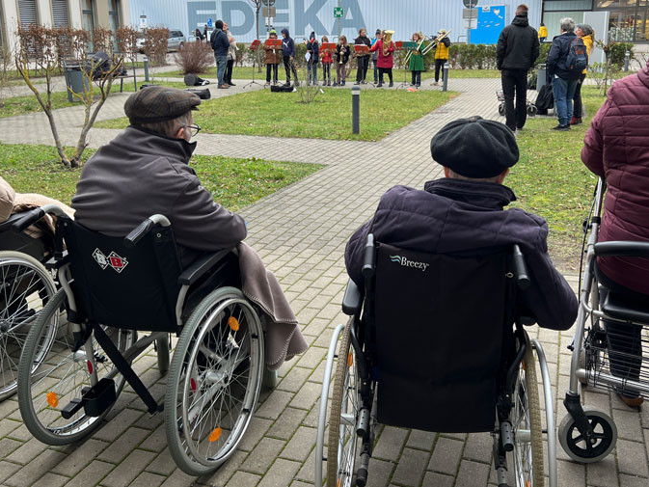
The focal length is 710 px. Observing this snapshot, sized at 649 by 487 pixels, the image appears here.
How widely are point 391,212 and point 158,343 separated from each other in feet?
6.53

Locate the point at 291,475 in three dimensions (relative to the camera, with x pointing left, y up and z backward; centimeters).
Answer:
(14, -101, -309)

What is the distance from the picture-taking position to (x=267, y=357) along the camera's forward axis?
3570mm

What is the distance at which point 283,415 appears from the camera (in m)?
3.58

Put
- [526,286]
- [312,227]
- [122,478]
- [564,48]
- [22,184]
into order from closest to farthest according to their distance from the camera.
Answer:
[526,286] < [122,478] < [312,227] < [22,184] < [564,48]

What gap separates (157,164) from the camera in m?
3.03

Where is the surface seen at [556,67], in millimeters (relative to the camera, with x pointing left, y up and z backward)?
(-3957, 3004, -11968)

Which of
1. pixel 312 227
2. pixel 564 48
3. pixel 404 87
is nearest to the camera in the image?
pixel 312 227

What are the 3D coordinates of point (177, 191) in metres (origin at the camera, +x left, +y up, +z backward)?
(0.62, 0.22, -3.01)

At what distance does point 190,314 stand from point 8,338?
1.93m

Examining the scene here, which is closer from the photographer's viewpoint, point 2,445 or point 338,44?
point 2,445

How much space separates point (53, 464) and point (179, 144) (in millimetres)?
1547

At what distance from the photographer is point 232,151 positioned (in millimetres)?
11240

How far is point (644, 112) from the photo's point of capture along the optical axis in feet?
9.60

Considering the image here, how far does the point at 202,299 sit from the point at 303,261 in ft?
8.78

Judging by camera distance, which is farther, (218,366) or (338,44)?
(338,44)

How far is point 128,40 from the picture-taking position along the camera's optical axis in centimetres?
2238

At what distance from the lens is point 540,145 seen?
434 inches

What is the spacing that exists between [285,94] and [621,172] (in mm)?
17552

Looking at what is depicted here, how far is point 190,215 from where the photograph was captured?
306 cm

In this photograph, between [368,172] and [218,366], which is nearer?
[218,366]

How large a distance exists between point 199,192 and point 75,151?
335 inches

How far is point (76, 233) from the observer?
2971mm
